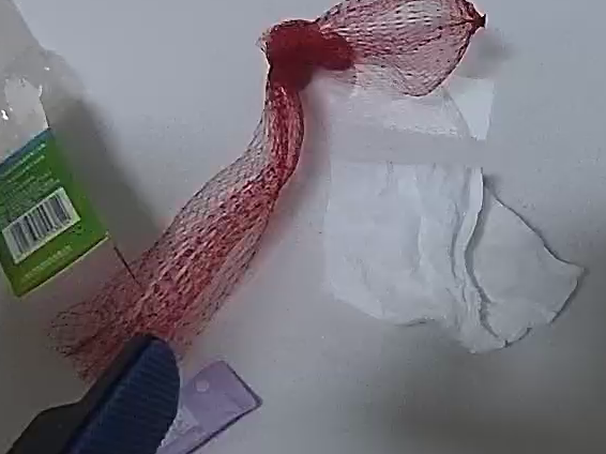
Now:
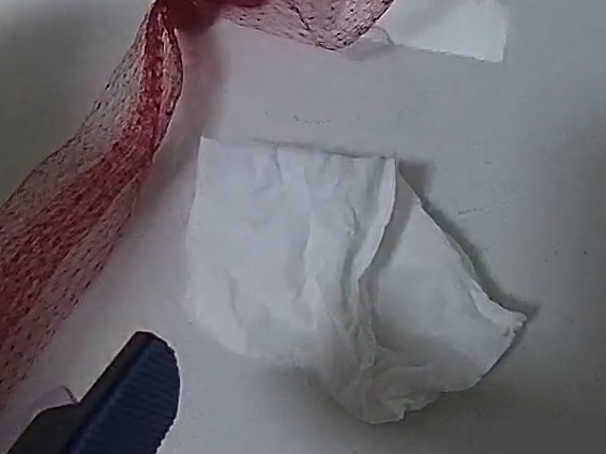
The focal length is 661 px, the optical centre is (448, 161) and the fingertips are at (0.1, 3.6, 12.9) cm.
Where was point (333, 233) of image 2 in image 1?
[440, 222]
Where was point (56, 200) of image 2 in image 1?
[222, 208]
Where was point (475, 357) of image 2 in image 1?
[550, 300]
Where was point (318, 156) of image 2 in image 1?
[425, 167]
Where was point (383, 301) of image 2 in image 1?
[480, 269]
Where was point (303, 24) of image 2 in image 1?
[399, 77]
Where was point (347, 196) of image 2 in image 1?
[450, 193]
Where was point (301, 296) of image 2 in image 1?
[418, 270]
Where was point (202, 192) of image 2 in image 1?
[334, 200]
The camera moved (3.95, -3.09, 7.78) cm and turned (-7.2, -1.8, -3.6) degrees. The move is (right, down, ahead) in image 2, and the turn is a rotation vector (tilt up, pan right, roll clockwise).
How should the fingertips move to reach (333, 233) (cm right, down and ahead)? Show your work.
Match in image 1: (440, 222)
Lens distortion: small
Corrected for the turn = (440, 222) rotated by (7.2, 1.8, 3.6) degrees = (460, 139)
Shift in x = 460 - 333 = 127 px
Pixels from centre = 460 - 448 = 12 px
Depth = (focal length * move right - pixels from centre * move ahead) / shift = (661 * 3.95 - 12 * 7.78) / 127 = (2610.95 - 93.36) / 127 = 2517.59 / 127 = 19.8 cm
Right of the camera = (x - centre x) * depth / focal length = (333 - 448) * 19.8 / 661 = -3.4 cm
Down from the camera = (y - centre y) * depth / focal length = (233 - 161) * 19.8 / 661 = 2.2 cm
Offset = (right, down, depth) - fingertips = (-3.4, 2.2, 19.8) - (0.1, 3.6, 12.9) = (-3.5, -1.4, 6.9) cm
Is that point where the fingertips would close? no
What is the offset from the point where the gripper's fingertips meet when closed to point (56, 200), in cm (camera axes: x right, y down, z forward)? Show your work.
Match in image 1: (222, 208)
Lens distortion: too large to triangulate
Depth: about 19.2 cm
Right of the camera: about -13.1 cm
Down from the camera: about 1.3 cm
Offset = (right, down, depth) - fingertips = (-13.1, 1.3, 19.2) - (0.1, 3.6, 12.9) = (-13.2, -2.3, 6.3) cm
Is that point where the fingertips would close? no
